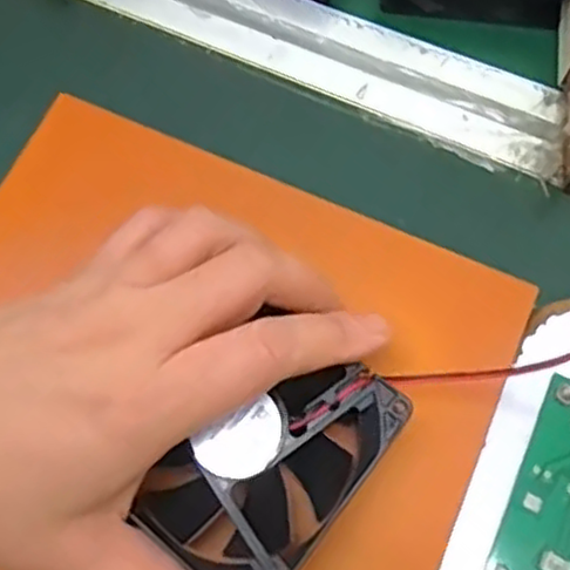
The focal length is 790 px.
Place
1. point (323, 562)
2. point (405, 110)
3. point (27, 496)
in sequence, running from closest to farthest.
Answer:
point (27, 496) → point (323, 562) → point (405, 110)

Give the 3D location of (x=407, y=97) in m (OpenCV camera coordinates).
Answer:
(0.053, -0.081, 0.336)

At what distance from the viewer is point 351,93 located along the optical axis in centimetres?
33.5

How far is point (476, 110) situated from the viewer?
332mm

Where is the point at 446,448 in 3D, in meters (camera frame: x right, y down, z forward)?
(0.053, 0.053, 0.269)

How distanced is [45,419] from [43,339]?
0.03 metres

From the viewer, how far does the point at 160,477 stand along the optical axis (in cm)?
26.3

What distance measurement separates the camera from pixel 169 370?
22.7cm

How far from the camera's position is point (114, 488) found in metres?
0.23

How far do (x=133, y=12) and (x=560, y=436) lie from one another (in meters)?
0.25

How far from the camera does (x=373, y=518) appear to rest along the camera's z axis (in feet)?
0.86

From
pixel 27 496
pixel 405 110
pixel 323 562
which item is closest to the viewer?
pixel 27 496

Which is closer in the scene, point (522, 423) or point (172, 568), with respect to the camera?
point (172, 568)

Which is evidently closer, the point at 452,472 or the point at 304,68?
the point at 452,472

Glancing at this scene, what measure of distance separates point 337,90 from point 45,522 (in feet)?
0.67

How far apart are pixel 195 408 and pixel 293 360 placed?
0.102 ft

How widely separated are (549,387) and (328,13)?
0.611 ft

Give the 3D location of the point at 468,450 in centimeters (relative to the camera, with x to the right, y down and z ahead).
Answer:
(6.1, 5.4, 26.9)

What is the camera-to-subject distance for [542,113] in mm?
329

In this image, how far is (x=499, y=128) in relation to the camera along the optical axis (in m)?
0.33

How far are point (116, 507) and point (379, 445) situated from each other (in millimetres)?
80

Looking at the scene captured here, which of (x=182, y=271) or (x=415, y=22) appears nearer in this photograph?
(x=182, y=271)

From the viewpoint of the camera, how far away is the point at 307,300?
245 millimetres
